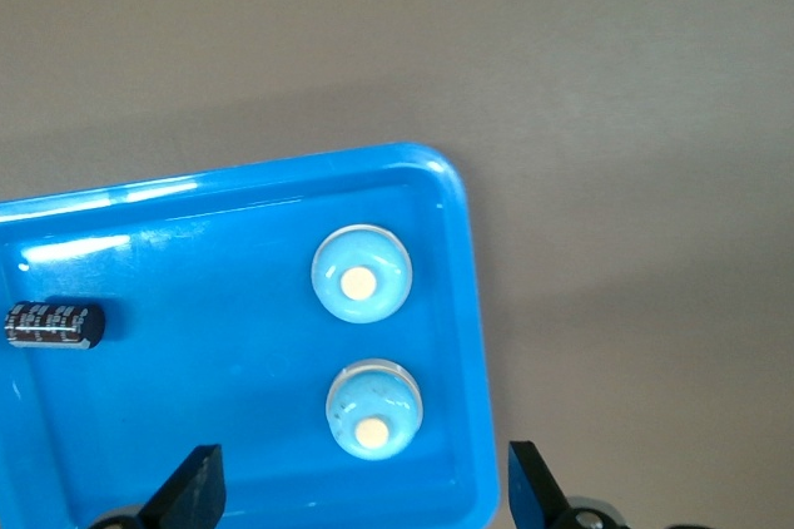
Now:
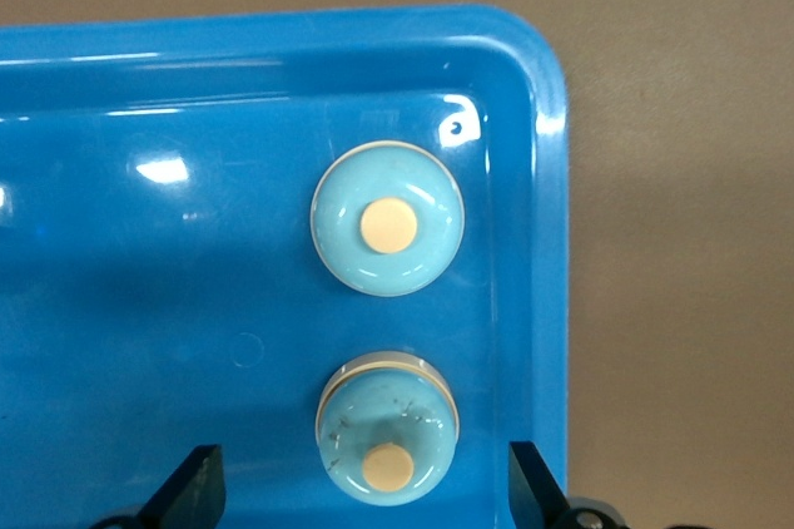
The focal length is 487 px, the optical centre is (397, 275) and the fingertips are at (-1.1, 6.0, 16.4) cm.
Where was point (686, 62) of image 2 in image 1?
[552, 152]
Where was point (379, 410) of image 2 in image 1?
[364, 397]
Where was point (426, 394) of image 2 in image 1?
[394, 384]
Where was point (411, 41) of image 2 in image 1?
[364, 168]
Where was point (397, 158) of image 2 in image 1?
[361, 239]
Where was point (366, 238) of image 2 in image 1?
[345, 292]
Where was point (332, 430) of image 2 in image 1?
[336, 412]
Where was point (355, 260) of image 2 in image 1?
[340, 304]
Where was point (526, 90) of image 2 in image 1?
[438, 190]
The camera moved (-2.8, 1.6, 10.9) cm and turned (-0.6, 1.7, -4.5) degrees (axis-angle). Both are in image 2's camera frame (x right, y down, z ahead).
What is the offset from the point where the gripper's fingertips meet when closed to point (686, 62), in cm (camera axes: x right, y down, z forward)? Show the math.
In image 1: (552, 152)
Lens distortion: small
Corrected for the turn = (552, 152) rotated by (0.6, -1.7, 4.5) degrees = (546, 160)
Disparity in x = 546 - 686 = -140 px
Pixels from centre = 546 - 397 = 149 px
Depth = (focal length * move right - pixels from centre * move ahead) / disparity = (487 * (-2.8) - 149 * 10.9) / (-140) = (-1363.6 - 1624.1) / (-140) = -2987.7 / (-140) = 21.3 cm
Right of the camera ~ 12.9 cm
Down from the camera ~ -9.5 cm
Offset = (right, down, depth) - fingertips = (12.9, -9.5, 21.3) - (-1.1, 6.0, 16.4) = (14.0, -15.5, 4.9) cm
Between the fingers? no
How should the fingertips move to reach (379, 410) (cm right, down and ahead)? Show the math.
In image 1: (364, 397)
Lens distortion: small
Corrected for the turn = (364, 397) rotated by (0.6, -1.7, 4.5) degrees = (340, 388)
Disparity in x = 340 - 379 = -39 px
Pixels from centre = 340 - 397 = -57 px
Depth = (focal length * move right - pixels from centre * move ahead) / disparity = (487 * (-2.8) - (-57) * 10.9) / (-39) = (-1363.6 - (-621.3)) / (-39) = -742.3 / (-39) = 19.0 cm
Right of the camera = (x - centre x) * depth / focal length = (379 - 397) * 19.0 / 487 = -0.7 cm
Down from the camera = (y - centre y) * depth / focal length = (410 - 275) * 19.0 / 487 = 5.3 cm
Offset = (right, down, depth) - fingertips = (-0.7, 5.3, 19.0) - (-1.1, 6.0, 16.4) = (0.4, -0.7, 2.6) cm
Between the fingers? no
